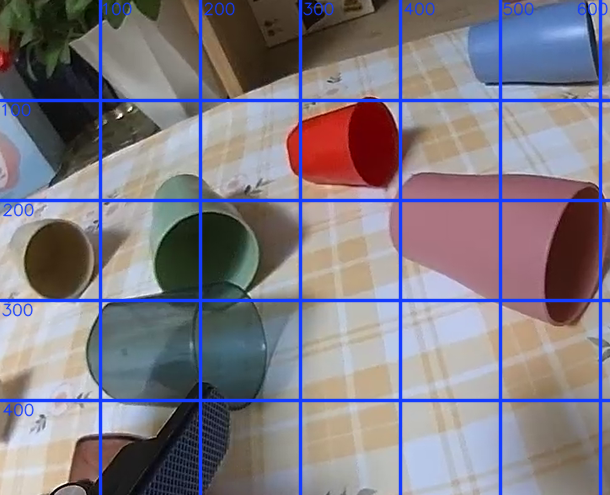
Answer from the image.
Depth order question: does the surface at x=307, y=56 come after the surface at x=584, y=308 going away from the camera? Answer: Yes.
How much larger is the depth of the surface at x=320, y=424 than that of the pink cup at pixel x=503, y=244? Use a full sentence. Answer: From the viewpoint, the surface at x=320, y=424 is farther than the pink cup at pixel x=503, y=244 by approximately 1.6 inches.
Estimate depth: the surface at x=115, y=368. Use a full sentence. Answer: From where the picture was taken, the surface at x=115, y=368 is about 11.0 inches away.
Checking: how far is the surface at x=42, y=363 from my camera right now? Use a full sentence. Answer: The surface at x=42, y=363 is at a depth of 15.8 inches.
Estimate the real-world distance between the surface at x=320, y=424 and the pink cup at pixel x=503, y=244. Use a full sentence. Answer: distance from the surface at x=320, y=424 to the pink cup at pixel x=503, y=244 is roughly 5.2 inches
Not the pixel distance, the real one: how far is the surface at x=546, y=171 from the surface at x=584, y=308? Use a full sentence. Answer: The surface at x=584, y=308 lies at a distance from the surface at x=546, y=171 of about 4.8 inches.
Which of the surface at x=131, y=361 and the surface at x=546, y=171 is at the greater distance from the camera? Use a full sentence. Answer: Of the surface at x=131, y=361 and the surface at x=546, y=171, the more remote from the camera is the surface at x=546, y=171.
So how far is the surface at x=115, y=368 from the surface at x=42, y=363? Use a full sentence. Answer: The Euclidean distance from the surface at x=115, y=368 to the surface at x=42, y=363 measures 6.8 inches.
